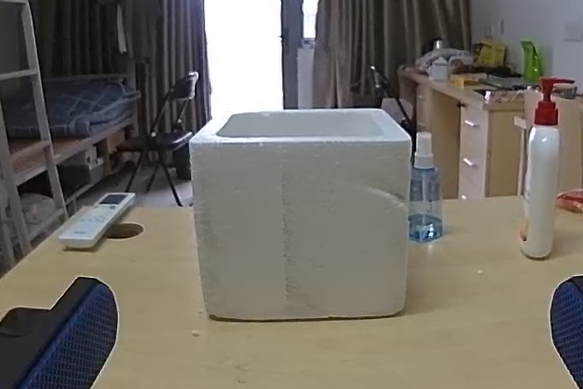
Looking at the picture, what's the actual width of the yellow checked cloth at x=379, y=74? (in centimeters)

not in the image

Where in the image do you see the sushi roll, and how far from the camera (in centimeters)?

sushi roll not visible

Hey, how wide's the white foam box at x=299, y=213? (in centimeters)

17.4

